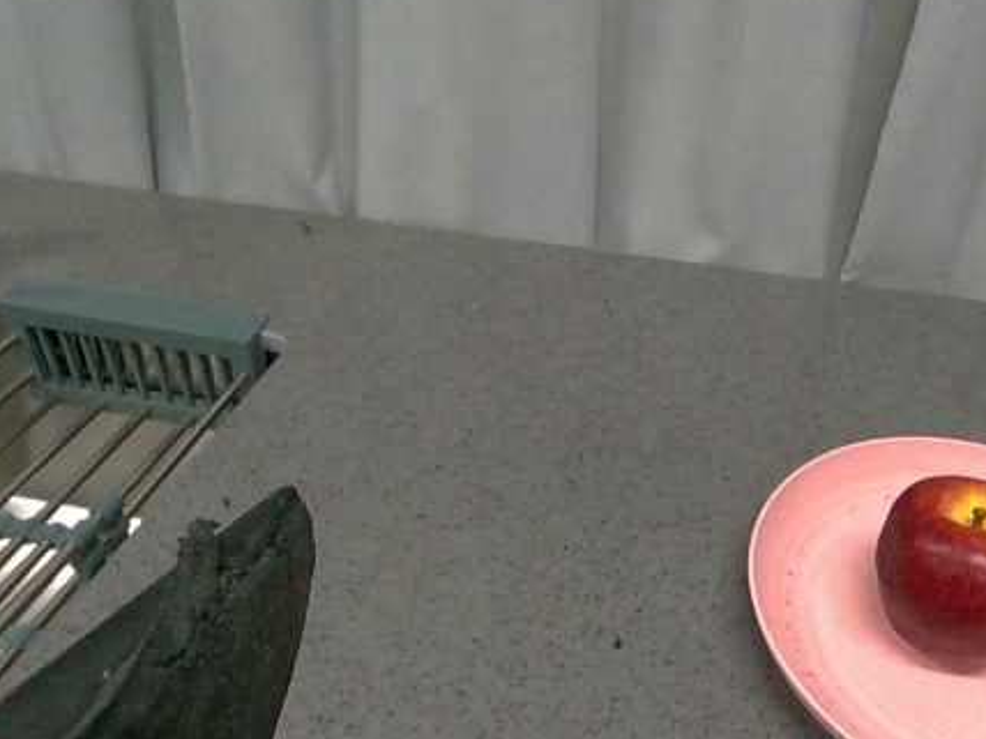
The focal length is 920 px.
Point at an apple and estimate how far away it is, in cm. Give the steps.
Position in the image: (966, 553)
Edges: (966, 477), (966, 664)
Size in the image = 664 - 477 = 187 px
True size: about 8.2 cm
Depth = focal length * true size / size in the image = 920 * 8.2 / 187 = 40.3 cm
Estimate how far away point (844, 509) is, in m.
0.50
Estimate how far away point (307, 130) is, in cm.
76.9
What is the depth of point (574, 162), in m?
0.72
